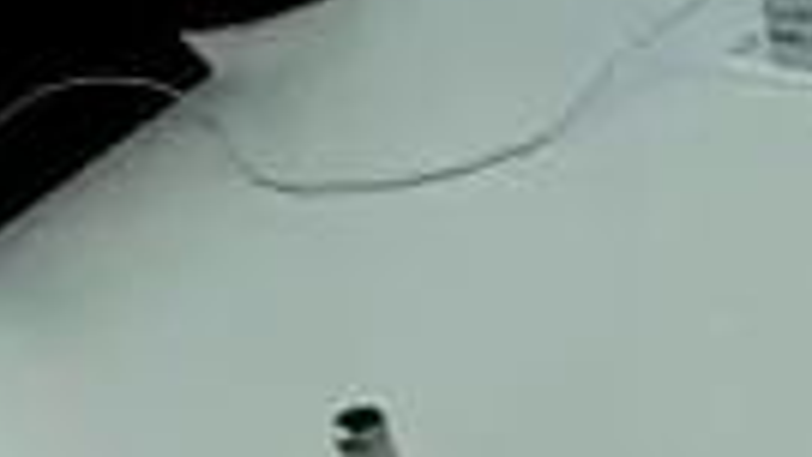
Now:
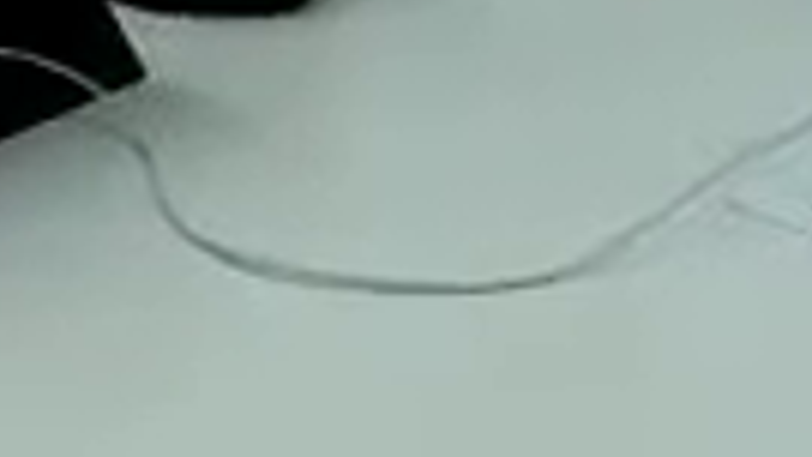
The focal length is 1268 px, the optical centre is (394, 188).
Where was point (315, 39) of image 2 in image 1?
[326, 13]
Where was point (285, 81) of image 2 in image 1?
[310, 50]
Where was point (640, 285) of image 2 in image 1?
[588, 139]
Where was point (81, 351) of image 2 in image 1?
[196, 274]
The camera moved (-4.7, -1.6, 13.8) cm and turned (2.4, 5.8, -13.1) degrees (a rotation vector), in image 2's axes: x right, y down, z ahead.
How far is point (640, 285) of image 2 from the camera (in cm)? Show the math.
In image 1: (588, 139)
Lens distortion: small
Without the rotation = (588, 139) rotated by (-2.4, -5.8, 13.1) degrees = (459, 222)
Parallax in x = 459 - 640 = -181 px
Pixels from centre = 459 - 394 = 65 px
Depth = (focal length · move right - pixels from centre · move ahead) / parallax = (1268 · (-4.7) - 65 · 13.8) / (-181) = (-5959.6 - 897) / (-181) = -6856.6 / (-181) = 37.9 cm
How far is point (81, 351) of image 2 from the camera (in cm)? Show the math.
In image 1: (196, 274)
Lens distortion: too large to triangulate
Depth by eye ≈ 34.3 cm
